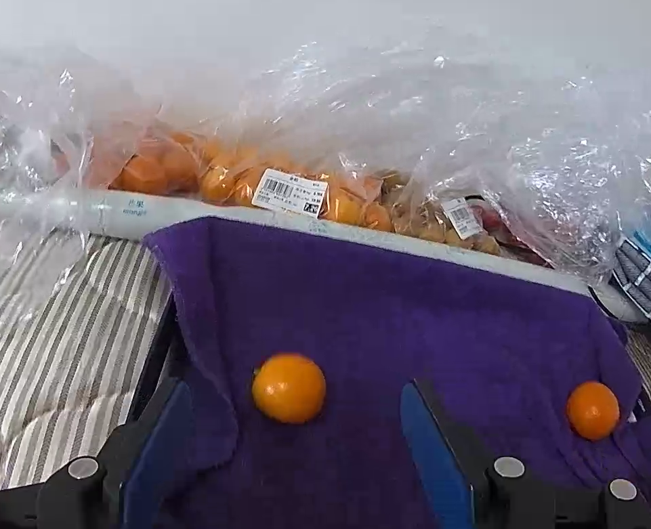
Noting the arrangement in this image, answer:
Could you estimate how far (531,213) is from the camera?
362 millimetres

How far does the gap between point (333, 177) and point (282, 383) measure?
216mm

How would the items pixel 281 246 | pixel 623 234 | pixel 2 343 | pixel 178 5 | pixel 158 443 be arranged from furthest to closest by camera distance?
1. pixel 623 234
2. pixel 178 5
3. pixel 281 246
4. pixel 2 343
5. pixel 158 443

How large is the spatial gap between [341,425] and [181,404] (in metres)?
0.121

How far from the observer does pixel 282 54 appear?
0.352 metres

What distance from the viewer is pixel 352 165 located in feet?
1.213

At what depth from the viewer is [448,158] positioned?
37.8cm

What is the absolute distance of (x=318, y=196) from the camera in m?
0.342

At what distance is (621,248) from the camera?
0.361 m

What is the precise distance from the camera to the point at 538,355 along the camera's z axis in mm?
273

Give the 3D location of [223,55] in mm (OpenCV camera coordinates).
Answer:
(-93, -198, 350)

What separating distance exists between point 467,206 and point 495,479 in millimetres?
334

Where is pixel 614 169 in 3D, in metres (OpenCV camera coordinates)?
(0.270, -0.090, 0.313)

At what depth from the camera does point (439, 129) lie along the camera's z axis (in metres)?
0.382

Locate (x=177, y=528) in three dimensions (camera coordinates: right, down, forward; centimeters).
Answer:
(-5.8, 10.6, 13.5)

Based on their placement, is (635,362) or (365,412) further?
(635,362)

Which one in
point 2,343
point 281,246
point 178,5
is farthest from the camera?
point 178,5

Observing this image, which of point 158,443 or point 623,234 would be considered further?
point 623,234

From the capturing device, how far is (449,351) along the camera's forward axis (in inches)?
10.33

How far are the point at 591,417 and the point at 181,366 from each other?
0.251 metres

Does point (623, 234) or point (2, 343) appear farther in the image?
point (623, 234)

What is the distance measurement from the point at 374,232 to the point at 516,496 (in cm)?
25.9

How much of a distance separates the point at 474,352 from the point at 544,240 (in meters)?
0.154
